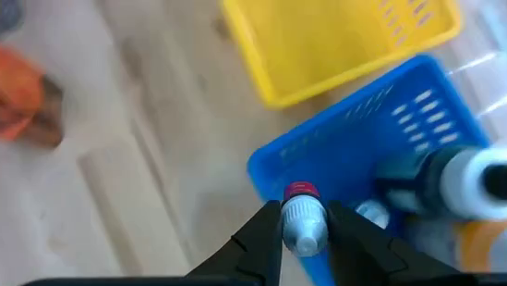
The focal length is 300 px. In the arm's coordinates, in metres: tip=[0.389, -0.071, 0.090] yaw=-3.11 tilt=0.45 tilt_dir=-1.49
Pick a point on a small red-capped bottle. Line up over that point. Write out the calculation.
Small red-capped bottle: pixel (302, 222)
Where the gripper would land: (309, 217)
Offset right in the image ~ -0.003 m
Offset up in the image ~ 0.000 m
Image right, in the arm's axes = (cos(yaw), sin(yaw)) = (cos(-3.11), sin(-3.11)) = (-1.000, -0.032)
Image up, in the arm's axes = (-sin(yaw), cos(yaw)) = (0.032, -1.000)
Move = offset right * image right + offset up * image up = -0.003 * (-1.000, -0.032) + 0.000 * (0.032, -1.000) = (0.003, 0.000) m
Target = tip + move = (0.389, -0.071) + (0.003, 0.000) = (0.392, -0.071) m
Distance to move = sqrt(0.003**2 + 0.000**2) = 0.003 m
Lined up to begin with (within 0.02 m)? 0.003 < 0.02, so yes
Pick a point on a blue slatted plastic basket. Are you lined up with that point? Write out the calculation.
Blue slatted plastic basket: pixel (375, 139)
Where the gripper would land: (309, 217)
Offset right in the image ~ 0.052 m
Offset up in the image ~ 0.045 m
Image right, in the arm's axes = (cos(yaw), sin(yaw)) = (cos(-3.11), sin(-3.11)) = (-1.000, -0.032)
Image up, in the arm's axes = (-sin(yaw), cos(yaw)) = (0.032, -1.000)
Move = offset right * image right + offset up * image up = 0.052 * (-1.000, -0.032) + 0.045 * (0.032, -1.000) = (-0.051, -0.047) m
Target = tip + move = (0.389, -0.071) + (-0.051, -0.047) = (0.338, -0.118) m
Distance to move = sqrt((-0.051)**2 + (-0.047)**2) = 0.069 m
Lined up (within 0.02 m)? 0.069 >= 0.02, so no
